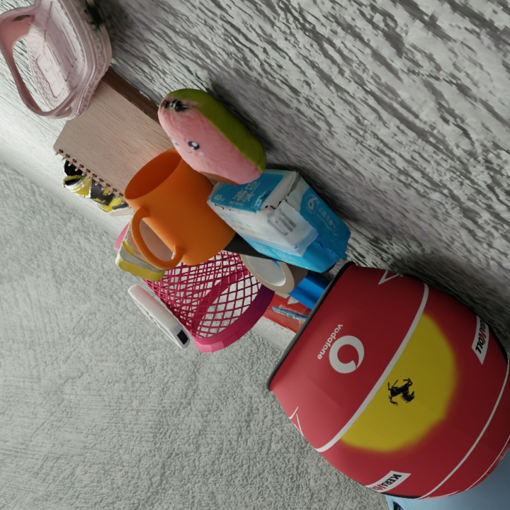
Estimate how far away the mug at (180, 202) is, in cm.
66.1
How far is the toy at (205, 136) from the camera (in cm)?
54.9
